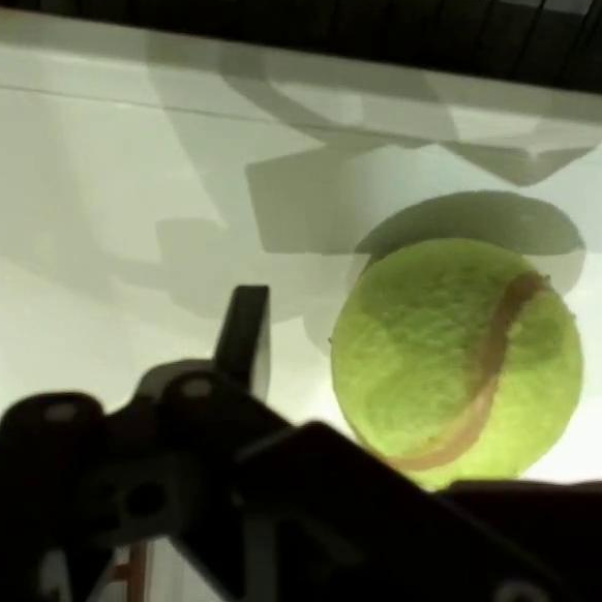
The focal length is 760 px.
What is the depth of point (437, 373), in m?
0.168
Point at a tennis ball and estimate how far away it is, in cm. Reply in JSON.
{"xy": [457, 360], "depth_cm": 16.9}
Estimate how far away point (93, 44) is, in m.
0.168
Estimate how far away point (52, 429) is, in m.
0.103
